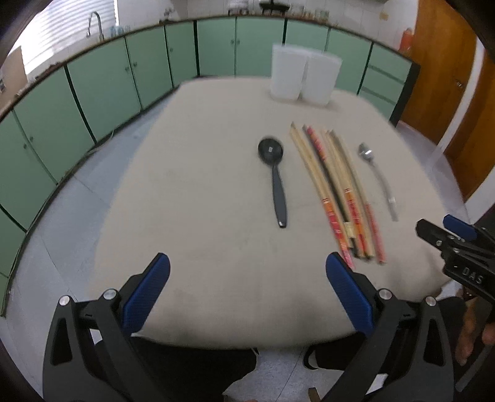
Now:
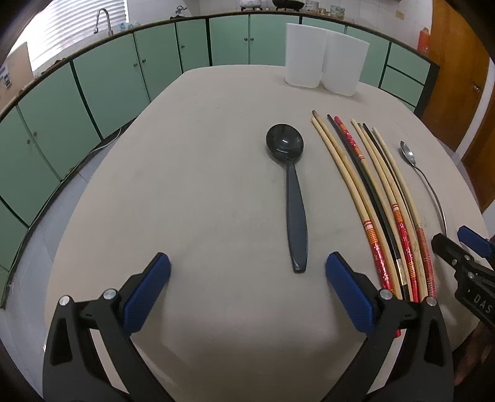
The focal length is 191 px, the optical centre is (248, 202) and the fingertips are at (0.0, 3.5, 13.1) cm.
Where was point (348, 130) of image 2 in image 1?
[317, 138]
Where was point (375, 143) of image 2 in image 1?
[338, 146]
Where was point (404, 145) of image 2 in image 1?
[364, 145]
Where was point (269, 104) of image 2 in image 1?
[257, 118]
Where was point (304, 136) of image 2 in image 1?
[284, 145]
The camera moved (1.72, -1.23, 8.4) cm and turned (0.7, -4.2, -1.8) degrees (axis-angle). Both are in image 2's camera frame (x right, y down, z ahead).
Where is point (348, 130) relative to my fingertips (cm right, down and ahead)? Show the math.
In image 1: (317, 138)
Lens distortion: too large to triangulate
Depth by eye: about 20.1 cm
Right of the camera: about 12.4 cm
Down from the camera: about -9.0 cm
From the fingertips = (right, down, depth) - fingertips = (12.4, -9.0, 20.1) - (0.0, 3.5, 13.1) = (12.4, -12.5, 7.0) cm
Between the fingers? no
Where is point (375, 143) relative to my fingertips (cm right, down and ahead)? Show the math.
In image 1: (338, 146)
Lens distortion: too large to triangulate
Depth by eye: about 18.4 cm
Right of the camera: about 15.2 cm
Down from the camera: about -7.2 cm
From the fingertips = (right, down, depth) - fingertips = (15.2, -7.2, 18.4) - (0.0, 3.5, 13.1) = (15.2, -10.7, 5.3) cm
Between the fingers? no
